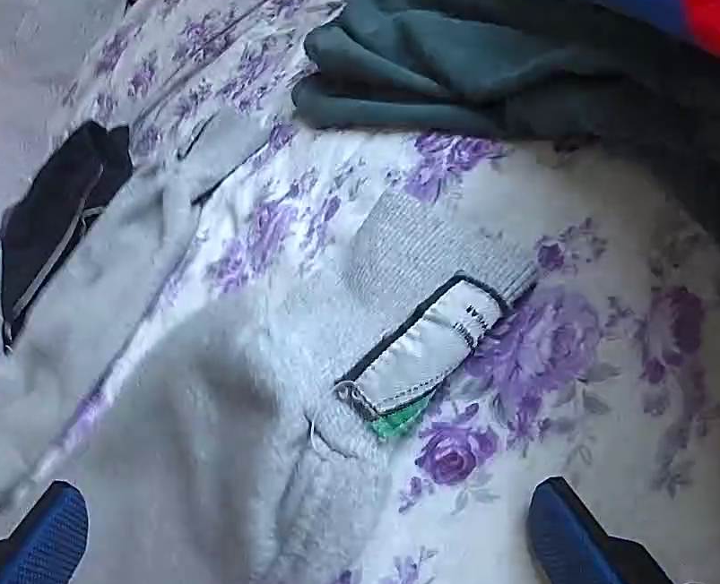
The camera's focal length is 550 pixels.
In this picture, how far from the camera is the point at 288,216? around 26.3 centimetres
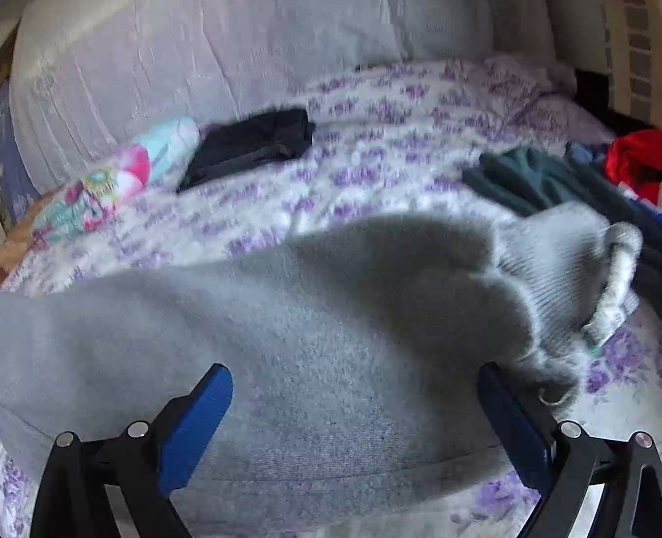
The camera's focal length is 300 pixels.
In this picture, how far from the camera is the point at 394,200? around 29.6 centimetres
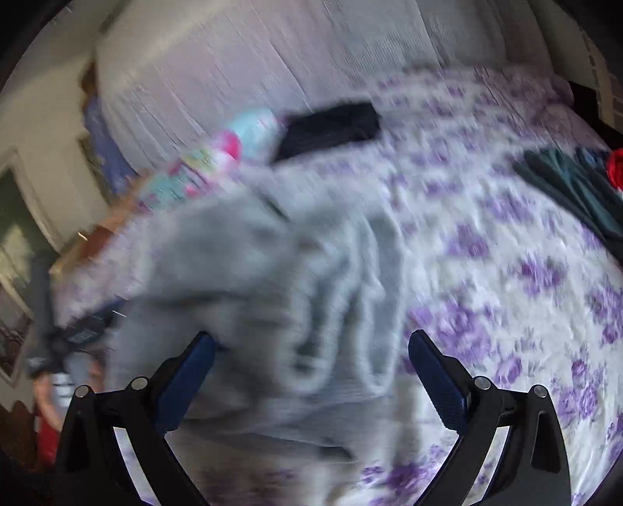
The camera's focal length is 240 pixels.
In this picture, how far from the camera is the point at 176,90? around 67.3 centimetres
